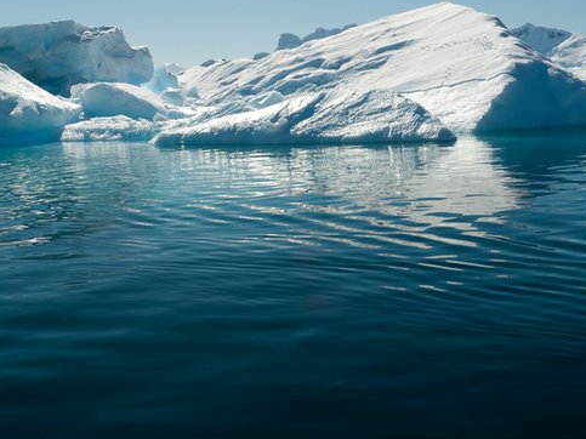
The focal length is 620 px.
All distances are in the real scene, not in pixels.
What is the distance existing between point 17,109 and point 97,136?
671 cm

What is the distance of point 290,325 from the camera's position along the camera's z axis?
221 inches

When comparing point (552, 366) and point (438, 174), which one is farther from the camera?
point (438, 174)

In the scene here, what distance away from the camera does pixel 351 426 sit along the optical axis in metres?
3.90

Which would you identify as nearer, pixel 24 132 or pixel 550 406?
pixel 550 406

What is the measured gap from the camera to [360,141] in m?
26.0

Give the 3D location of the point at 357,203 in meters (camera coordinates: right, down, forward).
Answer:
(1.24, -0.34, 12.08)

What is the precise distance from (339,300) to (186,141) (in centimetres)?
2400

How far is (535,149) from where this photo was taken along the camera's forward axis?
21.7 m

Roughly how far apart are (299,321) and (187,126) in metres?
27.2

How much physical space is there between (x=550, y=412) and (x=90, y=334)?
3734 millimetres

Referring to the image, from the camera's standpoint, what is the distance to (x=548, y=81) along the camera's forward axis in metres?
31.1

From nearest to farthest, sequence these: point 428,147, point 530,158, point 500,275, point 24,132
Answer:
point 500,275 < point 530,158 < point 428,147 < point 24,132

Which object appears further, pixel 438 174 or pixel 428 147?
pixel 428 147

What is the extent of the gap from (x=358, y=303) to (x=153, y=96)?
4252 cm

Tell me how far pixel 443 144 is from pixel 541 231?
1614cm

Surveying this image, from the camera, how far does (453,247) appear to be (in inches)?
323

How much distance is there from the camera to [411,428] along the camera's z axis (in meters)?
3.87

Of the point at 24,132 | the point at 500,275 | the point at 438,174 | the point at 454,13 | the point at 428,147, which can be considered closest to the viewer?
the point at 500,275

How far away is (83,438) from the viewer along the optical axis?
12.6 ft

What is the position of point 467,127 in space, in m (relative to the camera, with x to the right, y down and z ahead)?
(8.39, -4.44, 29.78)

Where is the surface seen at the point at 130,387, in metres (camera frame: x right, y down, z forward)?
(-1.15, 1.18, 4.49)

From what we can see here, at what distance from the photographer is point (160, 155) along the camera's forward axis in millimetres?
25413
